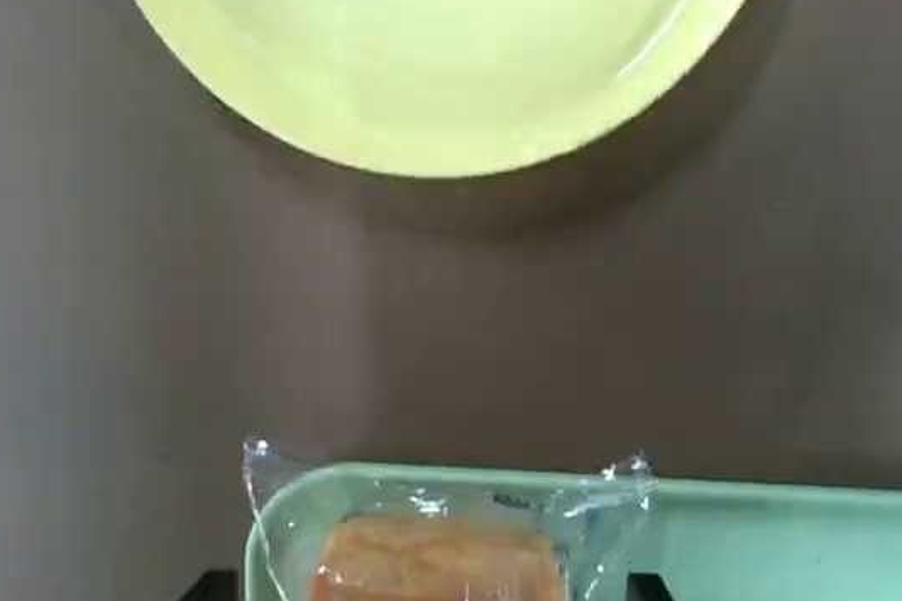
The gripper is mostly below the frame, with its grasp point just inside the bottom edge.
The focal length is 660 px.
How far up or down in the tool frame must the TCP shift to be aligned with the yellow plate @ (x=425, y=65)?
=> Up: 13.2 cm.
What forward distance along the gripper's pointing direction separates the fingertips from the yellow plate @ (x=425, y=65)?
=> 4.6 cm.
